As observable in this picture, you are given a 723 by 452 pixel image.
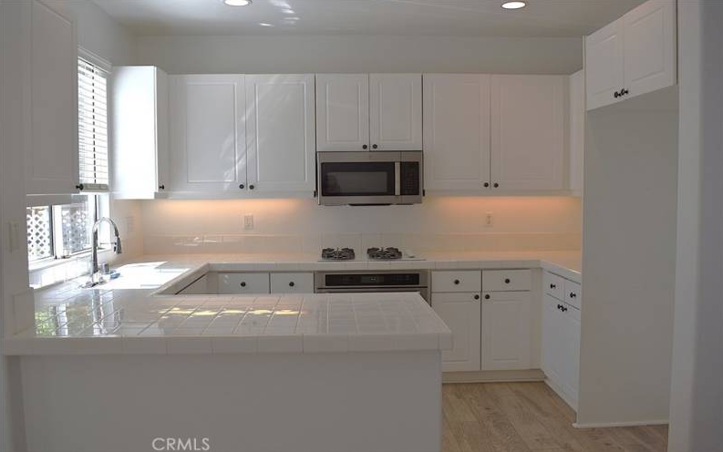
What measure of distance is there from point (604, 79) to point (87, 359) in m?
2.79

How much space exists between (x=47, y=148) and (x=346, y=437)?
1.52 meters

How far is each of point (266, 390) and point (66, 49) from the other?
1554mm

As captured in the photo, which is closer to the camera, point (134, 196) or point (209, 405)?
point (209, 405)

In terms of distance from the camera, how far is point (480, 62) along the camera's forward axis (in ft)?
15.2

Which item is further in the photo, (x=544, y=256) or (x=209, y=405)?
(x=544, y=256)

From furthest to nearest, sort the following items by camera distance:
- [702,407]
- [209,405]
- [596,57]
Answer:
[596,57]
[702,407]
[209,405]

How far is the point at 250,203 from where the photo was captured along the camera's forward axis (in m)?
4.66

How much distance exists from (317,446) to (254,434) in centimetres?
22

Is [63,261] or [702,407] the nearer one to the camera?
[702,407]

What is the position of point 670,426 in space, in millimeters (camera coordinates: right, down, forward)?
(1343, 874, 2624)

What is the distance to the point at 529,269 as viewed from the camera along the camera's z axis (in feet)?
13.7

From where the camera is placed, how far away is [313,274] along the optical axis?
160 inches

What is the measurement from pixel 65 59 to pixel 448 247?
3.06 metres

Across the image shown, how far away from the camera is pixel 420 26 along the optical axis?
171 inches

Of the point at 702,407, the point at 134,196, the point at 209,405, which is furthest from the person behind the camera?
the point at 134,196

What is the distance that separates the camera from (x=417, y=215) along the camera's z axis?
4.68 meters

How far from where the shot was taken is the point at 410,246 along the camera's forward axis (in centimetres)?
467

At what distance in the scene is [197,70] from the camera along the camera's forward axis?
4571 mm

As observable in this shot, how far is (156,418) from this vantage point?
2065 mm

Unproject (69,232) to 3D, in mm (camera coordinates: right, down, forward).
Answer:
(-1719, 40, 3562)

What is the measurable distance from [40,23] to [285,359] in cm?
151

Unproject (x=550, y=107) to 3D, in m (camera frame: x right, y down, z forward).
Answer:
(1.36, -0.85, 4.34)
